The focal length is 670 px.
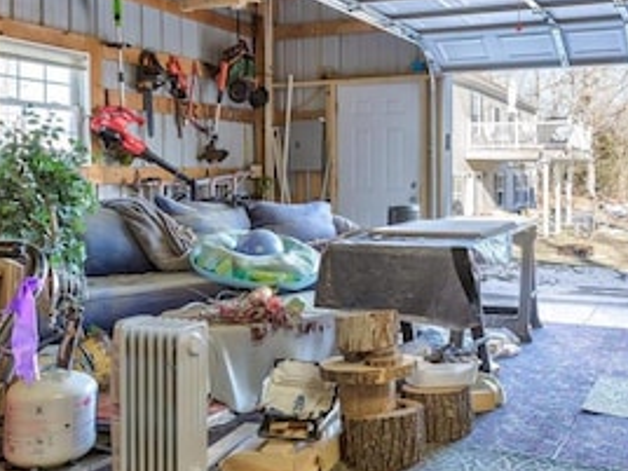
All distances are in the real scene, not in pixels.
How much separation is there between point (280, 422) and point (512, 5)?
4.07m

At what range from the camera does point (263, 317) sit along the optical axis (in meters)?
3.56

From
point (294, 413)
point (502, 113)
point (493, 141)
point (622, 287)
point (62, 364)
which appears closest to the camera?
point (294, 413)

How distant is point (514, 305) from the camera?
5905mm

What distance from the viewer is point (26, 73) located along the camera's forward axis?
20.3ft

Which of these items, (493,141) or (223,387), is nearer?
(223,387)

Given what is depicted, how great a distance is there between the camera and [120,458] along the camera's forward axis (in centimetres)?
277

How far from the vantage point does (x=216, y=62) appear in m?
7.82

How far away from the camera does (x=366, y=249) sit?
156 inches

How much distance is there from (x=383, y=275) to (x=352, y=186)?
4.04m

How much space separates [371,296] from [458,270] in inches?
22.5

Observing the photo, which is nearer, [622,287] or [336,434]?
[336,434]

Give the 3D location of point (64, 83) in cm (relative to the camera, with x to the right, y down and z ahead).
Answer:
(-211, -137, 649)

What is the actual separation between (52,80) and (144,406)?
4465 millimetres

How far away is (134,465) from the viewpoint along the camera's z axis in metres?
2.75

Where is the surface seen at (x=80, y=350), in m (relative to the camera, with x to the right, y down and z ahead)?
(-1.17, 0.59, 3.96)

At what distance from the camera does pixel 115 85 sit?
678cm

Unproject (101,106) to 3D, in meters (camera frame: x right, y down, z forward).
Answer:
(-1.83, -1.19, 6.59)

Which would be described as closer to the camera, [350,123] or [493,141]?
[350,123]

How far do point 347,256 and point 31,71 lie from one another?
3654 millimetres

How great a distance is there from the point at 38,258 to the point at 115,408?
884 mm

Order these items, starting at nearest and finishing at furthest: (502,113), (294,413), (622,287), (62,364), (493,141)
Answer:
(294,413), (62,364), (622,287), (493,141), (502,113)

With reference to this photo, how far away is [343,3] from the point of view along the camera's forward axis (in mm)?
5682
